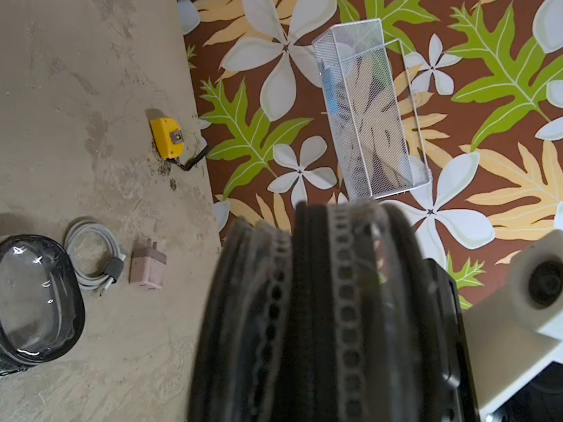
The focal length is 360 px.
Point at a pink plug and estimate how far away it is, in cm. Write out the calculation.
Pixel: (148, 267)
Edges: (143, 286), (152, 241)
Span in the image = sqrt((152 - 143)**2 + (286 - 241)**2) = 46 px
Real span ~ 6.0 cm
Distance = focal length * real span / span in the image = 360 * 6.0 / 46 = 47.0 cm
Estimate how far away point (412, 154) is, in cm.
69.1
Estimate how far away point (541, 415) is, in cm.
20.5
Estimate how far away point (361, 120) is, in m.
0.706
